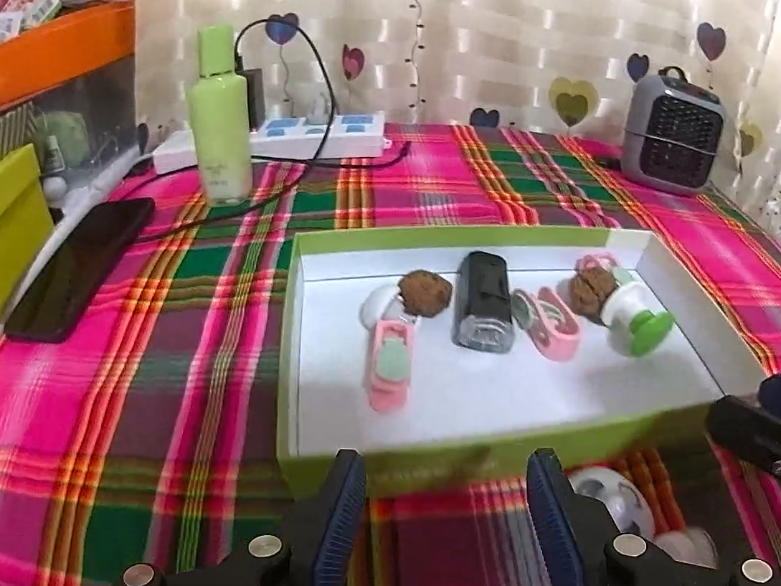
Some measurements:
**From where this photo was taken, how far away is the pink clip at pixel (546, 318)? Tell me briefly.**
9.1 inches or so.

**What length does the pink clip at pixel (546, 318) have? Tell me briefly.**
Roughly 1.8 inches at its longest.

